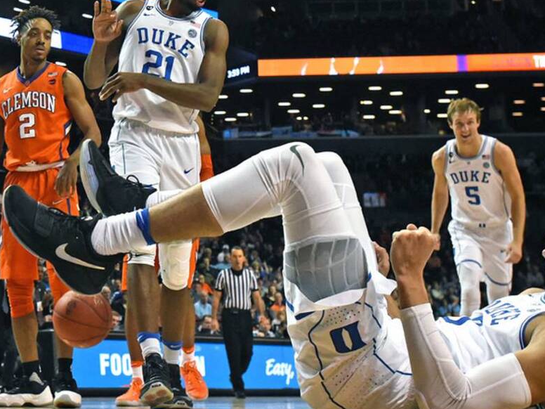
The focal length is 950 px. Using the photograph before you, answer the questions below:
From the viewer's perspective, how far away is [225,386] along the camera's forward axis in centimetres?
1288

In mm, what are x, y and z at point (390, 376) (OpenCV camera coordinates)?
(374, 546, 3012)

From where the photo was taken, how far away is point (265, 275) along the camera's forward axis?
19.6 meters

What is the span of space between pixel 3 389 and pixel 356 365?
688cm

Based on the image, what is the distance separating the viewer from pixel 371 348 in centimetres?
298

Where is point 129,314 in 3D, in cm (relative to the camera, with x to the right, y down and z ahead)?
(-79, 61, 528)

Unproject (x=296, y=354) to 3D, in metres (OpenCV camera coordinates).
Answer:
(0.08, 0.49, 3.12)

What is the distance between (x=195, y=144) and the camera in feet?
17.8

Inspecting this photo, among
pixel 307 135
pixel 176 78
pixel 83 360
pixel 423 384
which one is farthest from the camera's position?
pixel 307 135

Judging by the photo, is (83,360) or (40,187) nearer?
(40,187)

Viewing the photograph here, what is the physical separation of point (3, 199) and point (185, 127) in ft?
7.15

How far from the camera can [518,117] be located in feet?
116

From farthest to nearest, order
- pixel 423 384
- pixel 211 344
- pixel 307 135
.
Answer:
pixel 307 135, pixel 211 344, pixel 423 384

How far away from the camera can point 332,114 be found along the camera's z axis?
115 feet

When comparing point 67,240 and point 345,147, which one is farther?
point 345,147

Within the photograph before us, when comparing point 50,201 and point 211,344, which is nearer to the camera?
point 50,201

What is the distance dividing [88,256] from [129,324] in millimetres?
2445

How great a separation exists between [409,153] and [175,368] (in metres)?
29.3

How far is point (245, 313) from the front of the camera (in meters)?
11.6

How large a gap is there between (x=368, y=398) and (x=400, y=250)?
623mm

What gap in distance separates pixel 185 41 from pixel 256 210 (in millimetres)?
2537

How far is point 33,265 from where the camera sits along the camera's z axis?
5644mm

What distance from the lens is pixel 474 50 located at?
31.6m
